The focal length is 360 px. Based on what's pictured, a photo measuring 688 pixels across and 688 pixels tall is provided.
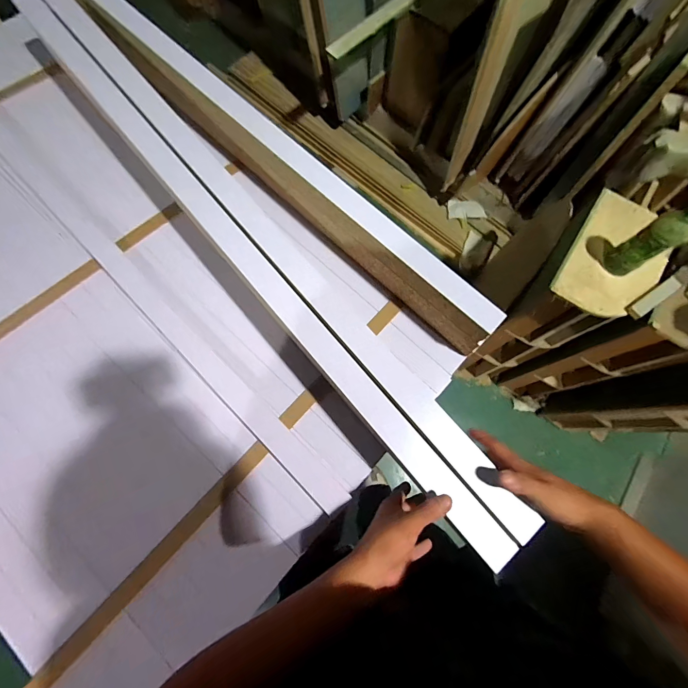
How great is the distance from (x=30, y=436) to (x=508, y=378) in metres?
1.529

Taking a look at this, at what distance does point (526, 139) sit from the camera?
1394mm

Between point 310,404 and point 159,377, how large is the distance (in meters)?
0.242

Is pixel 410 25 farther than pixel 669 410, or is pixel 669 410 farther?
pixel 410 25

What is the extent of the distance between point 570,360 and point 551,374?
0.108 metres

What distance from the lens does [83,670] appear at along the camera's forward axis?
1.591 ft

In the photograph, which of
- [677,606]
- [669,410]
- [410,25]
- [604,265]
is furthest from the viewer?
[410,25]

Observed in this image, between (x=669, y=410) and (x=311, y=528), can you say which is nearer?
(x=311, y=528)

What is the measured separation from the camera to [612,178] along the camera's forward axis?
1227 millimetres

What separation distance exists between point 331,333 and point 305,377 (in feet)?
0.405

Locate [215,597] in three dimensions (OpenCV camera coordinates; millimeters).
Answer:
(-174, 346, 506)

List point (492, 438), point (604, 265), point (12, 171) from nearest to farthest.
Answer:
point (492, 438) < point (12, 171) < point (604, 265)

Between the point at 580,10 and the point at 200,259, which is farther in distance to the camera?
the point at 580,10

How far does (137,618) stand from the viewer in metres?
0.505

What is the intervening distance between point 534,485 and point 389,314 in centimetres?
33.8

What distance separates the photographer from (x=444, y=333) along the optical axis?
1.996ft

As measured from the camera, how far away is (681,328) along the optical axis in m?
0.792

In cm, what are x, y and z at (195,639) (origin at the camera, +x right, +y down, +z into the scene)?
(-19.2, 38.6, 48.7)

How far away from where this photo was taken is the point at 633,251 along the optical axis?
750mm

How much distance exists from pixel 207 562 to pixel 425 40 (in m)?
1.794

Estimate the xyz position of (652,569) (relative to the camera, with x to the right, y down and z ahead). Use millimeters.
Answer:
(331, 241, 377)

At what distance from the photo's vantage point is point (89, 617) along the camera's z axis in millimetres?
512

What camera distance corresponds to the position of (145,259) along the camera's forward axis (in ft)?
2.119
